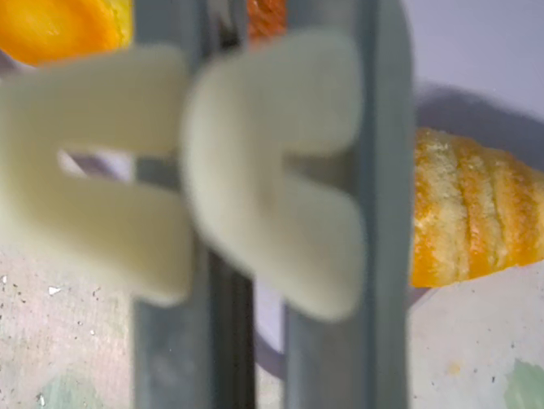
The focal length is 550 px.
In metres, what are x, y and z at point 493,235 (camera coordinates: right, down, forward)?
(0.095, 0.012, 0.238)

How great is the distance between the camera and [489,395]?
30.1 centimetres

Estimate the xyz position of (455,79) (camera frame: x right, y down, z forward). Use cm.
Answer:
(9.2, -5.9, 27.6)

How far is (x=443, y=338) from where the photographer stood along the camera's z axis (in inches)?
11.75

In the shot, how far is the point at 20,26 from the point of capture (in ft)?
0.819

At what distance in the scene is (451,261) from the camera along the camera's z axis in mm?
238

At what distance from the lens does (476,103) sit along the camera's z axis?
27.7cm

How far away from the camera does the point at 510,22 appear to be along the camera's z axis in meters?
0.270

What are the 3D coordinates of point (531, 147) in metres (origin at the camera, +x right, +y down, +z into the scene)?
(0.130, -0.027, 0.278)

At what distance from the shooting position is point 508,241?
0.787 ft

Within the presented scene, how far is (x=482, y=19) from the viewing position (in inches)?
10.67

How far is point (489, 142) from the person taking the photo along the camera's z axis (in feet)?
0.916
